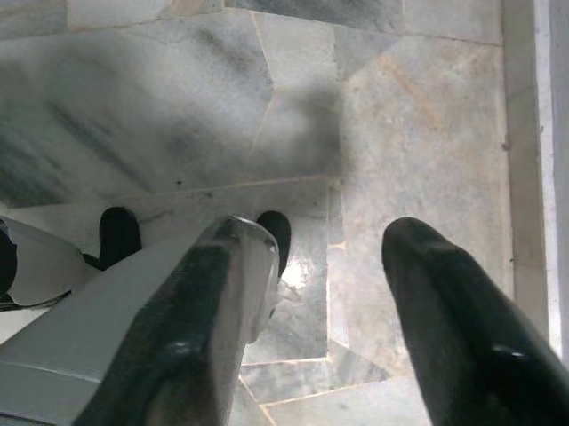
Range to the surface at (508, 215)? It's roughly 24.9 in from the lens.
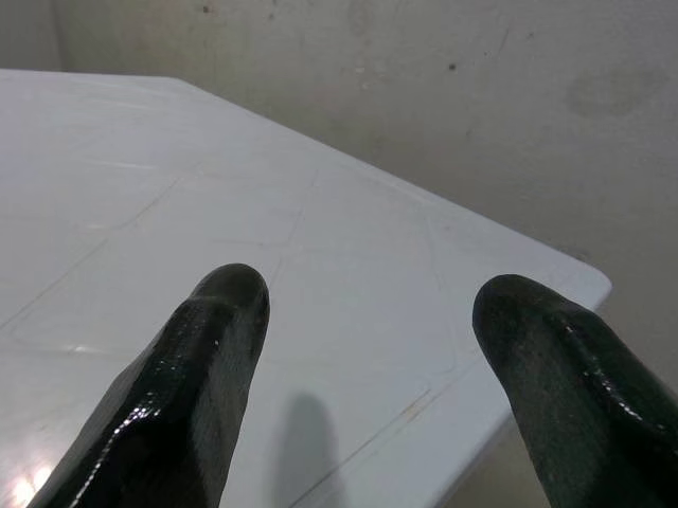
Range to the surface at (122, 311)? It's roughly 8.4 in from the lens.
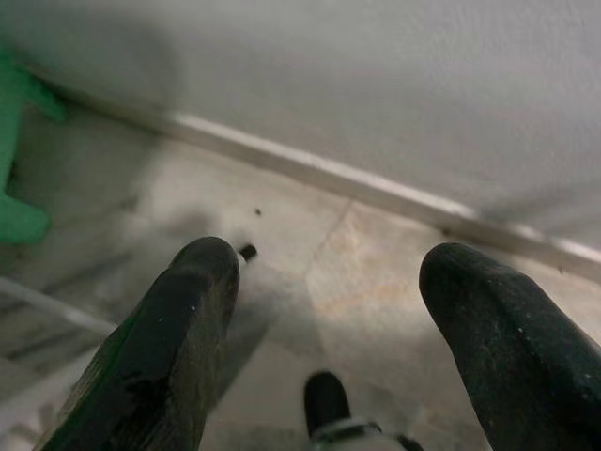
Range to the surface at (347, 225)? It's roughly 27.8 in from the lens.
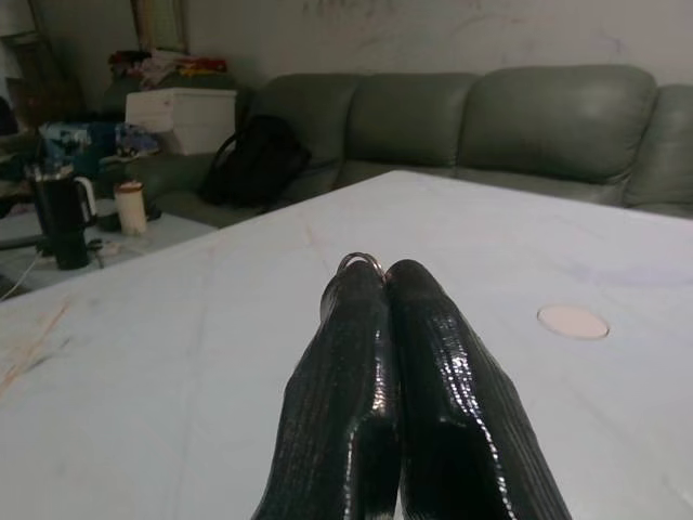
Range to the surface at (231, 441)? It's roughly 8.6 in from the lens.
